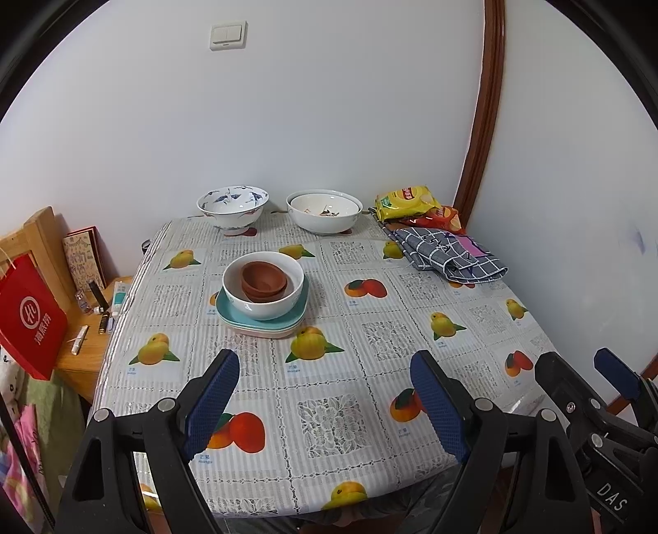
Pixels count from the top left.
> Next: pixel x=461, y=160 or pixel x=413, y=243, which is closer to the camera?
pixel x=413, y=243
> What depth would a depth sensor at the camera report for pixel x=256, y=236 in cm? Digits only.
58.9
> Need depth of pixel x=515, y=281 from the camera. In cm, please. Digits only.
63.6
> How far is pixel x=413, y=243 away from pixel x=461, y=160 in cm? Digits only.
48.0
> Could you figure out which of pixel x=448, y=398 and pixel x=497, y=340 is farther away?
pixel x=497, y=340
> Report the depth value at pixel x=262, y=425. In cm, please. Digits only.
26.8
